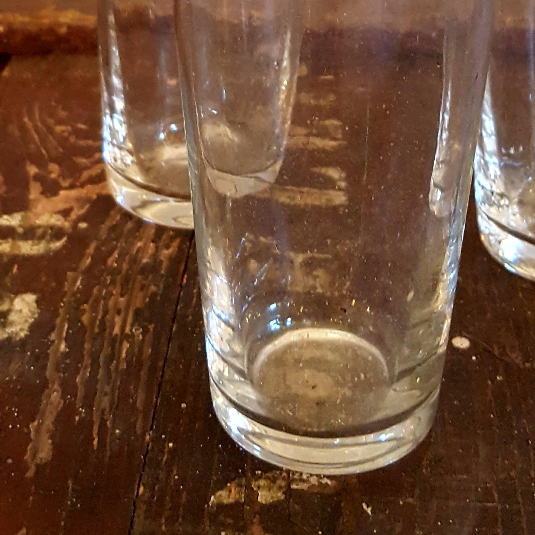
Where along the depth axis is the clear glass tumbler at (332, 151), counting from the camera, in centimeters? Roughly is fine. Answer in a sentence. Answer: The range from the camera to the clear glass tumbler at (332, 151) is 31 centimeters.
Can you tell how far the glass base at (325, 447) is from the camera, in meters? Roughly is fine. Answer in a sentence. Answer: Looking through the camera, the glass base at (325, 447) is about 0.30 meters away.
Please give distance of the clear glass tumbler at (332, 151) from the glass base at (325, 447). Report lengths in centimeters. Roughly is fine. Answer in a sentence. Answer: The Euclidean distance from the clear glass tumbler at (332, 151) to the glass base at (325, 447) measures 7 centimeters.
